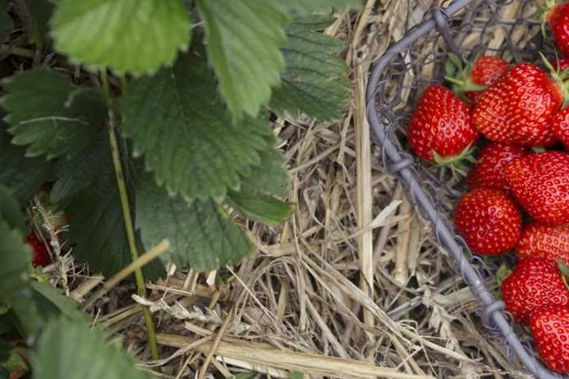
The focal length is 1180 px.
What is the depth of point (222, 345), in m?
0.477
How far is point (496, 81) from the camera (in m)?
0.503
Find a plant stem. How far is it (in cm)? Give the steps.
Location: (130, 223)
Endpoints: (101, 73), (155, 358)
Size in the image = sqrt((155 - 101)**2 + (358 - 73)**2) = 290 px
Real size ~ 10.2 cm
Distance = focal length * real size / size in the image = 1180 * 10.2 / 290 = 41.5 cm
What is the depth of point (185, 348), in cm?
47.1
